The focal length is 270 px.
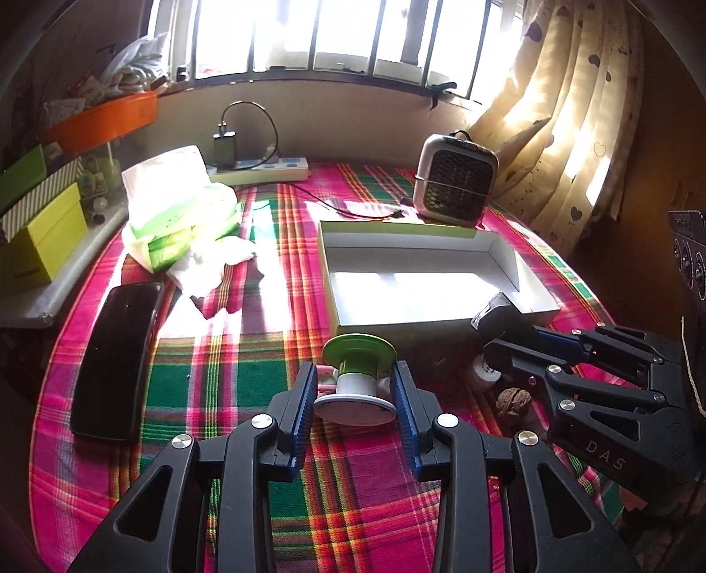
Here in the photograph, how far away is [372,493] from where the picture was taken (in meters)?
0.136

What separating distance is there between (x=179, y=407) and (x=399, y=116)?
27.72 inches

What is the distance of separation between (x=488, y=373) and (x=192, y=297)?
0.269 meters

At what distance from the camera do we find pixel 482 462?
0.055 metres

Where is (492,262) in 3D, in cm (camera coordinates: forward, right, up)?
(33.6, 19.2, 5.2)

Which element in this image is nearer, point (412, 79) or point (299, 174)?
point (299, 174)

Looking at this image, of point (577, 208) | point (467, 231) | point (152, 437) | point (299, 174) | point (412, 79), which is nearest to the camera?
point (152, 437)

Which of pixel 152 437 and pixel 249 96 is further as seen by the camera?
pixel 249 96

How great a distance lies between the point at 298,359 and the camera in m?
0.200

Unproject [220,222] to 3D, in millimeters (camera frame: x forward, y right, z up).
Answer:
(280, -153, 90)

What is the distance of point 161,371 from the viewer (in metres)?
0.170

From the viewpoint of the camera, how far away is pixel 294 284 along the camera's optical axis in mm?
258

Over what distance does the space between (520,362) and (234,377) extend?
0.187 m

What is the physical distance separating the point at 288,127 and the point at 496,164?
18.18 inches

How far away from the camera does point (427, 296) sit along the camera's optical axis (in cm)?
26.7

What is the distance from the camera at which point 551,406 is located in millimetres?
87

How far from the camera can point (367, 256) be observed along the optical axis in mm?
301
